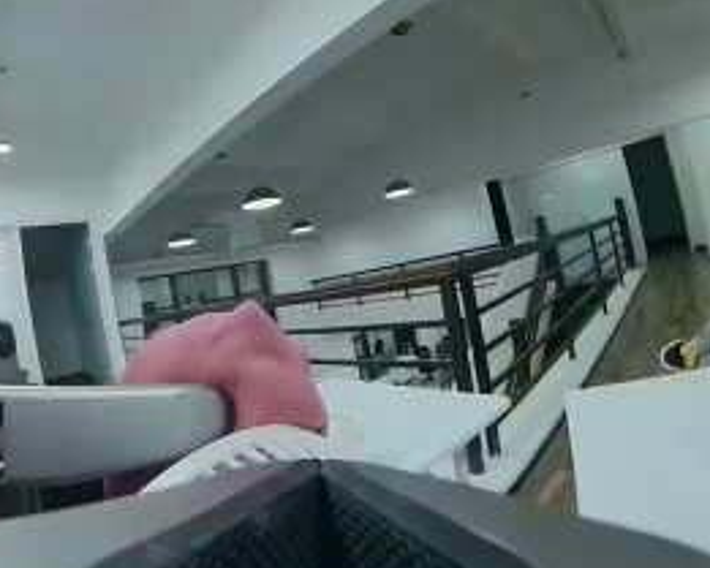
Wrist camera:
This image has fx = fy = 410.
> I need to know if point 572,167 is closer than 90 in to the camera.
no
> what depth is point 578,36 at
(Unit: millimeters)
Maybe 4330 mm.
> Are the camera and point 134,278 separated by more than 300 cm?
yes
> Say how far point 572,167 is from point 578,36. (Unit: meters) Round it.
Somewhere around 2.00 m.
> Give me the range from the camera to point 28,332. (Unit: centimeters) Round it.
Looks like 385 cm.
